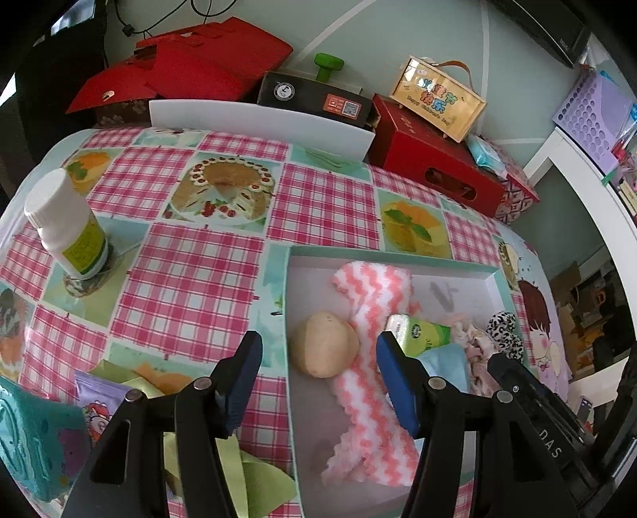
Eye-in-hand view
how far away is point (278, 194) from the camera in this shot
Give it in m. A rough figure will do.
0.26 metres
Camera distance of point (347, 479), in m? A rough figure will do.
0.14 metres
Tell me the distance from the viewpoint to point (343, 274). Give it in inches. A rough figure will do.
8 inches
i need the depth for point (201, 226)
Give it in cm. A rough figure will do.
22 centimetres
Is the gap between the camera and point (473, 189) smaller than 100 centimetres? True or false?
True
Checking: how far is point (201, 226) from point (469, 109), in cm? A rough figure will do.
55 centimetres
